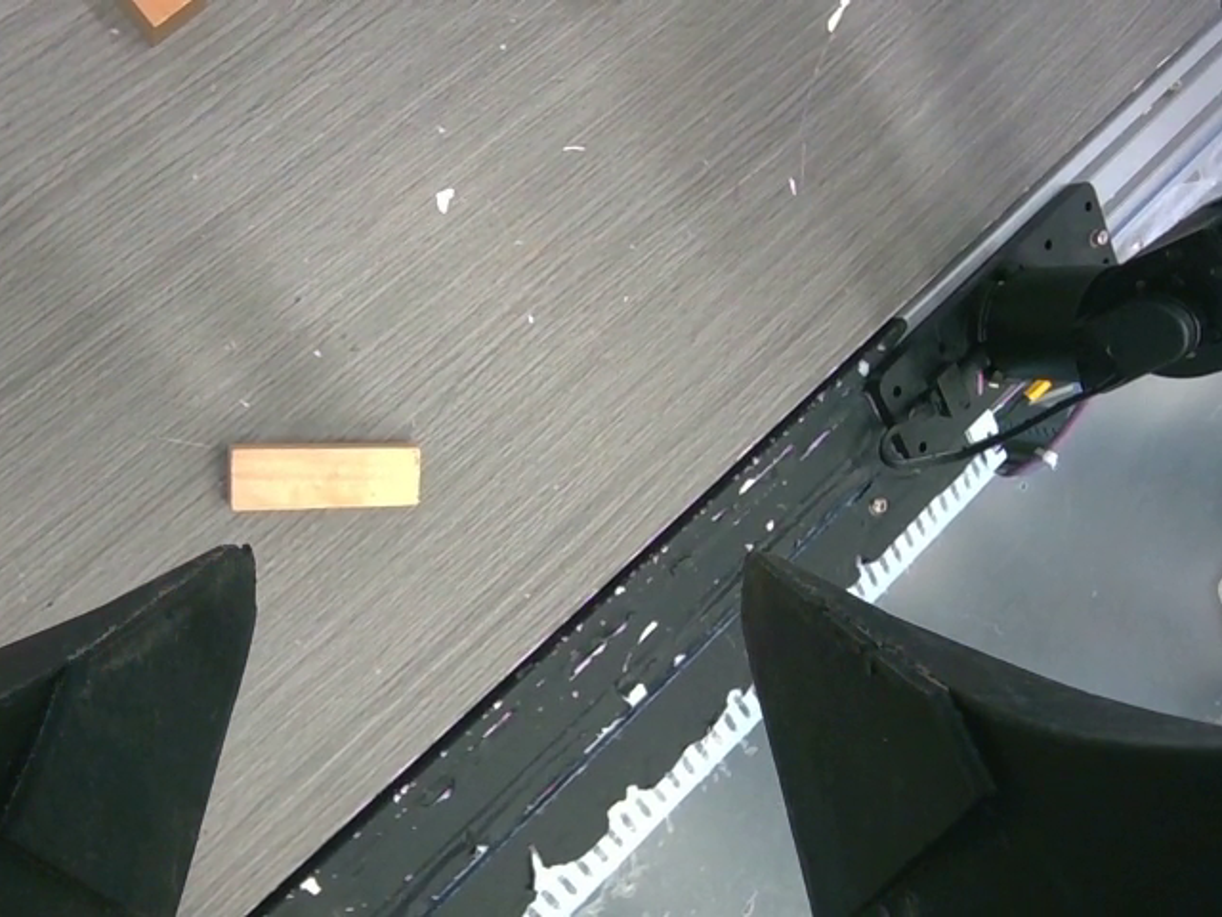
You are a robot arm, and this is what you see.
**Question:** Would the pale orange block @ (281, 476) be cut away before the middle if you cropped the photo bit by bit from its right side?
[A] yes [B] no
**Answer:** B

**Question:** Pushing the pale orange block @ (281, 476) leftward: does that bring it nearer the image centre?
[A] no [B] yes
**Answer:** A

